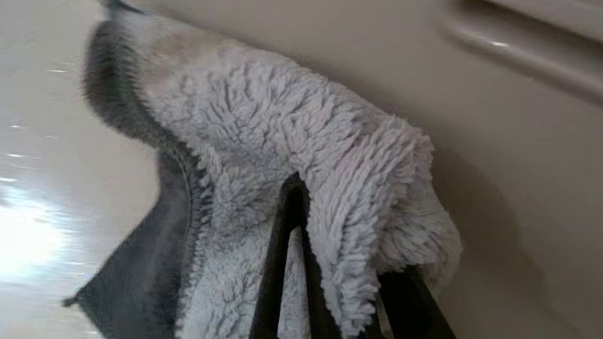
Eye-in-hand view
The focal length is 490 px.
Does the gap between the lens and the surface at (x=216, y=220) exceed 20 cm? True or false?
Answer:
false
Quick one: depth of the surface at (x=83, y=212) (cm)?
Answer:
about 19.7 cm
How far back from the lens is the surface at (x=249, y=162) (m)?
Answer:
about 0.132 m
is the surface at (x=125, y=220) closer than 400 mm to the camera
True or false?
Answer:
true
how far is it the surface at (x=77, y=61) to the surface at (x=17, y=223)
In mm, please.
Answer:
about 73 mm
